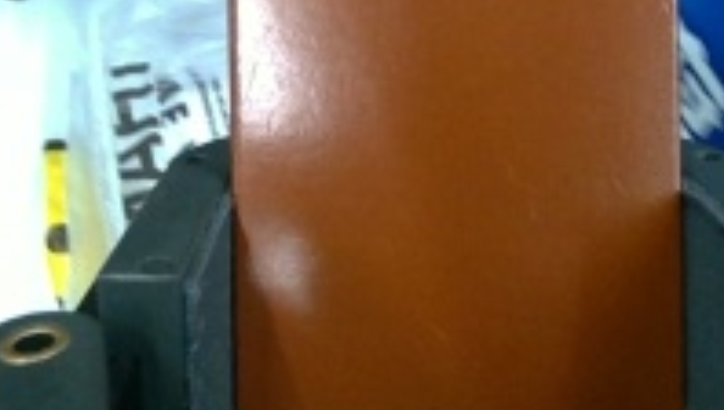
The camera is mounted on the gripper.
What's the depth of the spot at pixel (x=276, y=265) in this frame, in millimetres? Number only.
87

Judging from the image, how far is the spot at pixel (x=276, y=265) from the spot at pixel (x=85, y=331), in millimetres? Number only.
23

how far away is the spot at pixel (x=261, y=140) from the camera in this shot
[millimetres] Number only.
86

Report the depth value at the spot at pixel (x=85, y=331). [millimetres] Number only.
70

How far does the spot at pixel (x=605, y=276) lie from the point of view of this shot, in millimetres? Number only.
86

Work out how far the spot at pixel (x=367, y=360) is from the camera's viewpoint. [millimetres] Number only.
87

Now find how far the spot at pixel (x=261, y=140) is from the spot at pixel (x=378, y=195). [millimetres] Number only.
14

